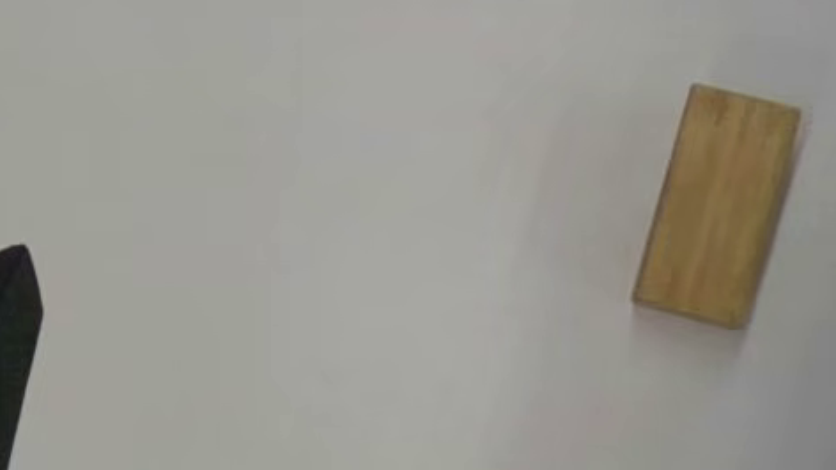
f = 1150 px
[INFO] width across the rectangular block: 3.0cm.
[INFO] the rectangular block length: 5.9cm.
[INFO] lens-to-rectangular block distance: 29.4cm.
